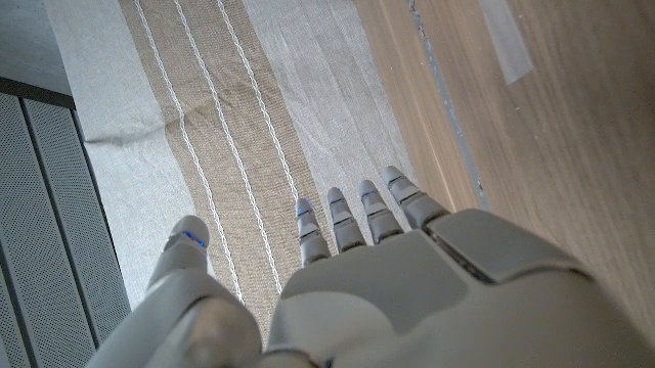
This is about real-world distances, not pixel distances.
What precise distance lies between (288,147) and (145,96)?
43.6 cm

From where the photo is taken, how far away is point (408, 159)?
519 mm

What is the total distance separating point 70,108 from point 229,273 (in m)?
1.55

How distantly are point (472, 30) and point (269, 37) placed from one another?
521mm

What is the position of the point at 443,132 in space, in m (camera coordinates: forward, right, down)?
(0.292, 0.156, -0.068)

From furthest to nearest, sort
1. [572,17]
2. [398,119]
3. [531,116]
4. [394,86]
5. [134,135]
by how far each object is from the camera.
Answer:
[134,135] > [398,119] > [394,86] > [531,116] > [572,17]

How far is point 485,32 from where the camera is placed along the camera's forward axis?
16.4 cm

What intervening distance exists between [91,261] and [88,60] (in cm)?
99.3

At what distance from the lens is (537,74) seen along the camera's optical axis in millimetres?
136

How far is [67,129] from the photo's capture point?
1265 mm

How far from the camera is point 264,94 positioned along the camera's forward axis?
56.8 cm

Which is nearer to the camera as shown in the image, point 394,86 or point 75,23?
point 394,86

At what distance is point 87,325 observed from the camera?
1.07 metres

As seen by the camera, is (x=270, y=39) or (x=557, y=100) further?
(x=270, y=39)

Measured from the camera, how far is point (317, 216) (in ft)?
1.80

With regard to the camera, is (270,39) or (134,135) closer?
(270,39)

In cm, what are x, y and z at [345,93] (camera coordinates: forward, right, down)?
(53.8, 5.4, -20.9)

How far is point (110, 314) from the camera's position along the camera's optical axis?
1.17 meters

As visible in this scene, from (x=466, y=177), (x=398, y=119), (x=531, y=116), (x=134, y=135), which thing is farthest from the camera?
(x=134, y=135)

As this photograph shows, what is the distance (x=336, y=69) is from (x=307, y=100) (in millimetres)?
96

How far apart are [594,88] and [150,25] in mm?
878

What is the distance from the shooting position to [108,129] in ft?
2.15

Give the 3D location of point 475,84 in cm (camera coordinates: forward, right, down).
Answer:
(19.7, 13.2, -8.4)
